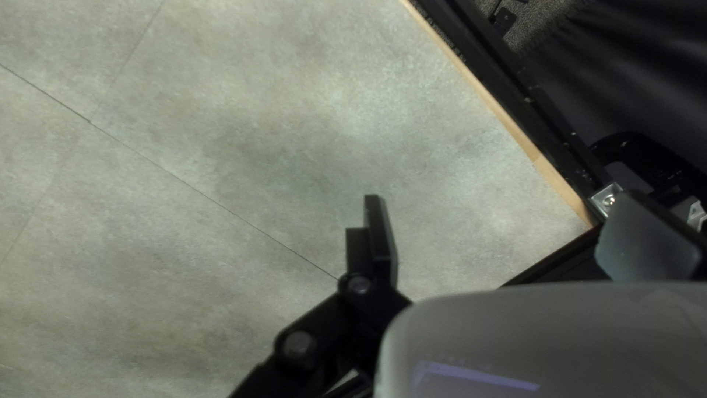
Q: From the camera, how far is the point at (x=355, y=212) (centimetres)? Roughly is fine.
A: 27 cm
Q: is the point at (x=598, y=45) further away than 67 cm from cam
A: yes
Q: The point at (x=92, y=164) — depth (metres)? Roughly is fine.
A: 0.25 m
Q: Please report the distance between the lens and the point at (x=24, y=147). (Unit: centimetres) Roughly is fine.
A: 24 cm
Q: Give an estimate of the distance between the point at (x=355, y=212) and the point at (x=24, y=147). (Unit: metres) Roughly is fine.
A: 0.21 m
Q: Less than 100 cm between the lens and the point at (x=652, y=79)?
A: yes
